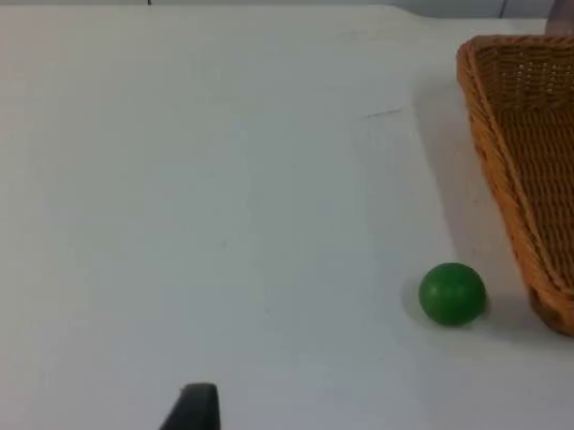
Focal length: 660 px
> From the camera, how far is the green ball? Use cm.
44
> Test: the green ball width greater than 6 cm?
no
